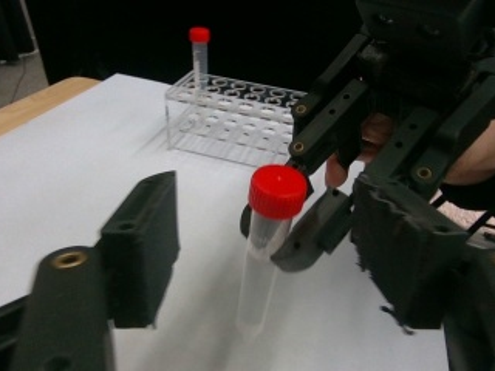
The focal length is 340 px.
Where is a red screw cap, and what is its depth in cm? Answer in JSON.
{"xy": [279, 187], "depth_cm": 12.6}
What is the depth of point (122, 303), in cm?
8.0
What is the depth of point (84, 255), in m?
0.073
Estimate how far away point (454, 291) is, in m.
0.074
